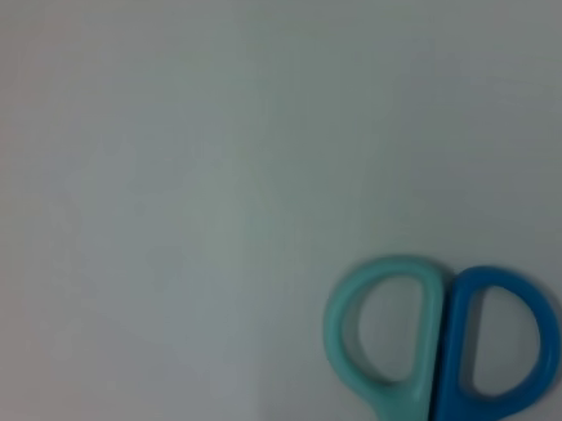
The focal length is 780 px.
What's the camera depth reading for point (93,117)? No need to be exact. 19 cm
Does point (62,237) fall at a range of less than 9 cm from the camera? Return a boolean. False
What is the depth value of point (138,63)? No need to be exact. 19 cm
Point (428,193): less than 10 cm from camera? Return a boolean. False
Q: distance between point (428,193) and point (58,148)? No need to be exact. 9 cm
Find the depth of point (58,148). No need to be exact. 19 cm
